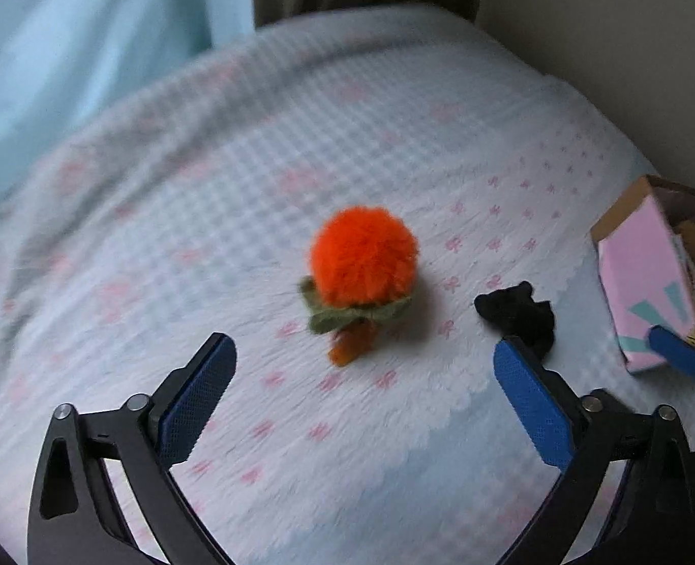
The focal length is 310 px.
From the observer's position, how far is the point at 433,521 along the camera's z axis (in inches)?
6.69

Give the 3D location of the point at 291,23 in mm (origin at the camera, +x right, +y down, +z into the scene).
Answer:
(-92, -383, 344)

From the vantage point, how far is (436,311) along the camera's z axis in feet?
0.769

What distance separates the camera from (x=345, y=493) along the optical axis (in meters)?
0.179

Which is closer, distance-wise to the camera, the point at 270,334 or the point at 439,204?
the point at 270,334

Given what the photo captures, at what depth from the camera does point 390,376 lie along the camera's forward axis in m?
0.214

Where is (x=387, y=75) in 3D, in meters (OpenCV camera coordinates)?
(0.051, -0.280, 0.355)

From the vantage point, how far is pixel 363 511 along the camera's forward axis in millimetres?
174

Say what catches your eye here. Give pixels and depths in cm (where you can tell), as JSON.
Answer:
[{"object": "pink cardboard box", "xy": [641, 284]}, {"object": "checked bedsheet", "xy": [214, 192], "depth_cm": 27.2}, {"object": "green collar", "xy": [329, 318], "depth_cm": 20.7}]

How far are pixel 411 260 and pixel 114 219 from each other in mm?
285

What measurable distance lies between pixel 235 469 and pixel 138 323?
0.460ft

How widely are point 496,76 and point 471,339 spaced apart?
446 mm

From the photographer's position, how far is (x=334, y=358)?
8.43 inches

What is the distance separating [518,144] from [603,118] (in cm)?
32.6

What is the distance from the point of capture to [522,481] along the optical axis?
179 millimetres

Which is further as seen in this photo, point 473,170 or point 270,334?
point 473,170

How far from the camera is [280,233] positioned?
259mm
